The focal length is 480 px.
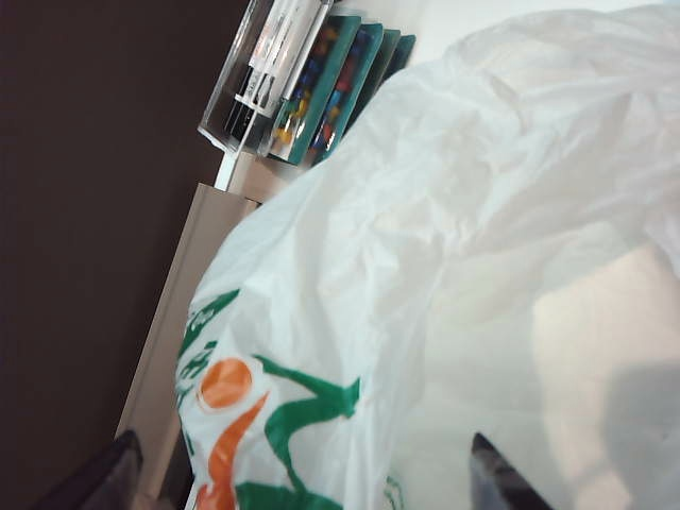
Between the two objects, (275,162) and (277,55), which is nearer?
(277,55)

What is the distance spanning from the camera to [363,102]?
0.402 m

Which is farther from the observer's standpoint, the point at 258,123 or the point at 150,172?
the point at 150,172

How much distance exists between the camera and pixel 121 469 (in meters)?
0.086

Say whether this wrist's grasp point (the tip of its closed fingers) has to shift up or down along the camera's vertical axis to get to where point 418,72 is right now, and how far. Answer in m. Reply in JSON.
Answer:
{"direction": "up", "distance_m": 0.122}

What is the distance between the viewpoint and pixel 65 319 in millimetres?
499

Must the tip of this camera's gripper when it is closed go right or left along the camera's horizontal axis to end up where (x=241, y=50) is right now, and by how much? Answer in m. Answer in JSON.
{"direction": "left", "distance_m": 0.091}

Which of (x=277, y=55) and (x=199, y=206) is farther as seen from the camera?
(x=199, y=206)

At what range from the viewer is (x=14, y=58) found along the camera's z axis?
16.32 inches

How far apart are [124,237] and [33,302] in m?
0.104

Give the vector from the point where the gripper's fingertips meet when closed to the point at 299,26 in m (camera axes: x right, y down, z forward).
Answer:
(-0.032, -0.229, 0.306)

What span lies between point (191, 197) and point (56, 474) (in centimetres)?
34.2

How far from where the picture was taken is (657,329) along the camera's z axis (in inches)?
9.03

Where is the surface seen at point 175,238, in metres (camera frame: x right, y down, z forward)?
(-0.197, -0.020, 0.549)

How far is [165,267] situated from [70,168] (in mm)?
141

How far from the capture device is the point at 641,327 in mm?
234

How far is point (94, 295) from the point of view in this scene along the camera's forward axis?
20.08 inches

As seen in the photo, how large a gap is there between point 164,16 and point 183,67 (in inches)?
1.92

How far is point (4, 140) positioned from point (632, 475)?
1.708 ft

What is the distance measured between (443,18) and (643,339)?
278mm

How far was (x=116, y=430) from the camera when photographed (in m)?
0.565

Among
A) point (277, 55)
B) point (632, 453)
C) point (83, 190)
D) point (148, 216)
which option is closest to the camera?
point (632, 453)

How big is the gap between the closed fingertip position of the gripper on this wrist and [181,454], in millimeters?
517

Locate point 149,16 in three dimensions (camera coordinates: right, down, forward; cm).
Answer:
(-19.4, -23.3, 47.1)

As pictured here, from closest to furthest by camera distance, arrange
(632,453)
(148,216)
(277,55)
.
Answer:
(632,453) → (277,55) → (148,216)

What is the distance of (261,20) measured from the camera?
0.441m

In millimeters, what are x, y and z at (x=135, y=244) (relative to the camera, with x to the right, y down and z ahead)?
(-231, -12, 523)
